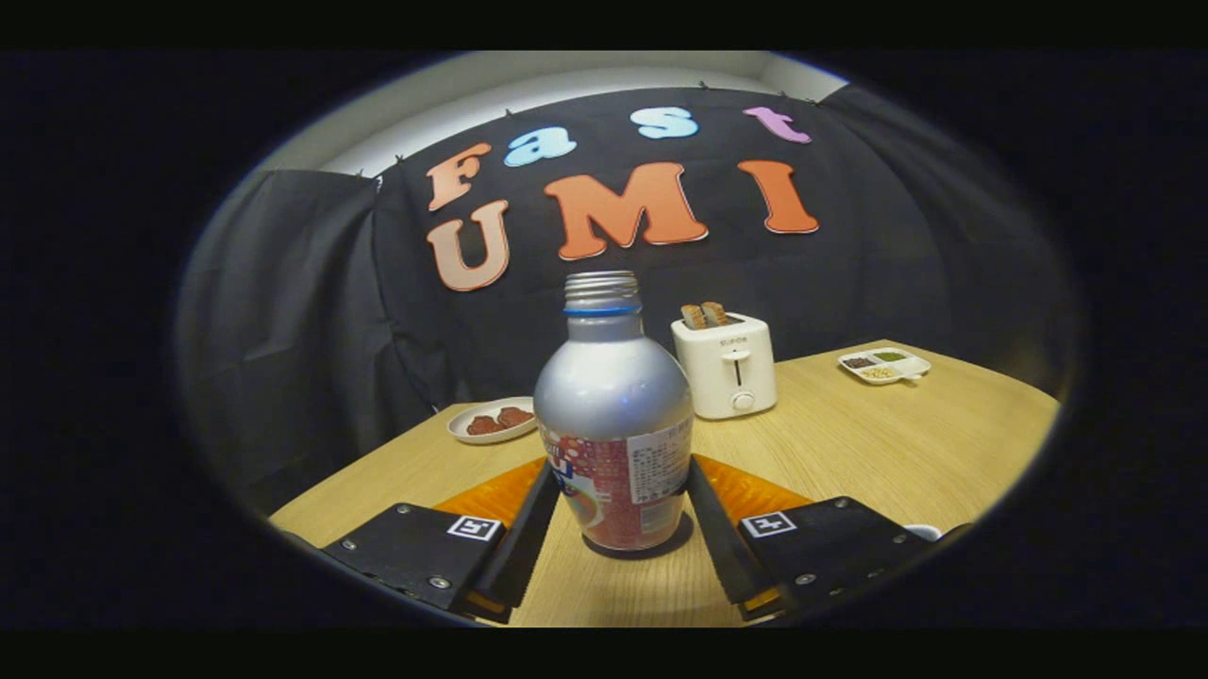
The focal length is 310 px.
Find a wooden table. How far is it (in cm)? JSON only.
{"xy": [848, 443], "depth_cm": 27.7}
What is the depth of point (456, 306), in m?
0.967
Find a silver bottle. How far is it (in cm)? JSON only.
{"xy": [613, 416], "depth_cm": 10.4}
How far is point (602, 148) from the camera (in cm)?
71.6
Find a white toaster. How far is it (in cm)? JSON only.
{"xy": [728, 367], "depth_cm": 43.2}
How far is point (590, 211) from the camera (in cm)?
77.7
